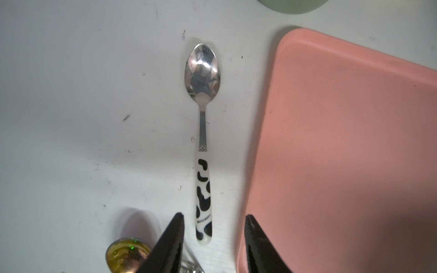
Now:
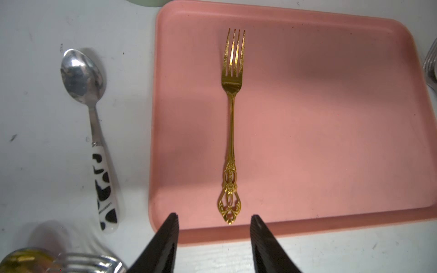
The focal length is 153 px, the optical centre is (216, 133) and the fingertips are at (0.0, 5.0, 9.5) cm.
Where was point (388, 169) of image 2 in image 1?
out of view
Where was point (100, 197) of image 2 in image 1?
[202, 206]
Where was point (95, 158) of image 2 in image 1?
[201, 164]
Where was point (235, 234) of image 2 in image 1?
out of view
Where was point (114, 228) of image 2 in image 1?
[208, 240]
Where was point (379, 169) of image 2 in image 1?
out of view
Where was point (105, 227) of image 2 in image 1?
[202, 239]
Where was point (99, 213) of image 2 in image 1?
[198, 220]
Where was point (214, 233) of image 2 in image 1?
out of view
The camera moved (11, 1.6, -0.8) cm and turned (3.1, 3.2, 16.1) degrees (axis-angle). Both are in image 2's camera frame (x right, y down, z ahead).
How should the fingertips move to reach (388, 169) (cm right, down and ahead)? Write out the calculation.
Match in image 1: out of view, so can't triangulate
Depth by eye ≈ 20.4 cm
Right of the camera ≈ 23.1 cm
Down from the camera ≈ 4.5 cm
Offset = (right, down, depth) - fingertips = (23.1, 4.5, 20.4) - (0.0, 5.0, 9.5) = (23.1, -0.5, 10.9) cm
Is that point where the fingertips would close? no
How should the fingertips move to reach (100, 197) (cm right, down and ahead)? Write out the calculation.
Match in image 1: (202, 206)
Lens distortion: small
Without the rotation = (202, 206) rotated by (-3.1, -3.2, -16.1) degrees = (216, 219)
Parallax in x = 216 - 100 = 116 px
Pixels from centre = 216 - 216 = 0 px
Depth = (focal length · move right - pixels from centre · move ahead) / parallax = (153 · 11 - 0 · (-0.8)) / 116 = (1683 - 0) / 116 = 1683 / 116 = 14.5 cm
Right of the camera ≈ -10.9 cm
Down from the camera ≈ 5.7 cm
Offset = (right, down, depth) - fingertips = (-10.9, 5.7, 14.5) - (0.0, 5.0, 9.5) = (-10.9, 0.7, 5.0) cm
Is that point where the fingertips would close? no
